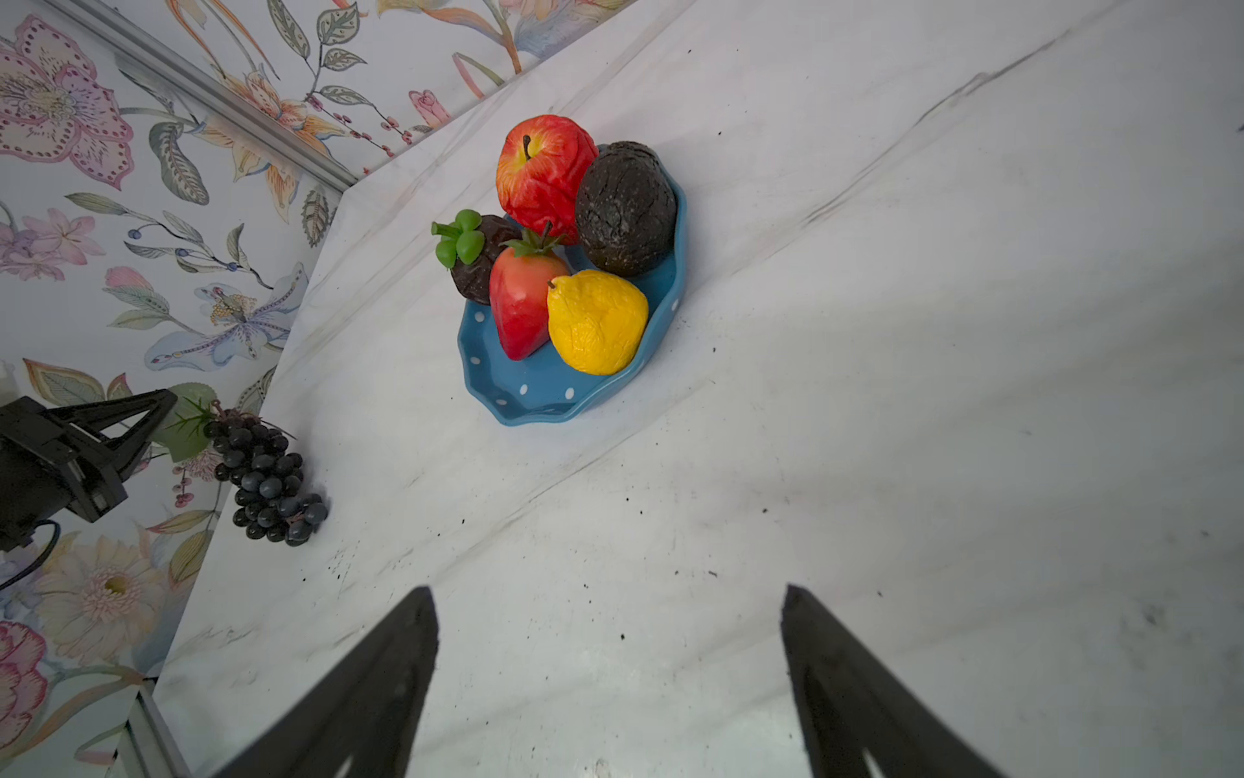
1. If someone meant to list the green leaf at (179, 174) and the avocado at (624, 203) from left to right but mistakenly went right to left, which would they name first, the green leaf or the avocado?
The avocado.
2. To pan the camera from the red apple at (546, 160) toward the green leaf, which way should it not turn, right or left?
Right.
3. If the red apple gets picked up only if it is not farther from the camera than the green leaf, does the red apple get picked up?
Yes.
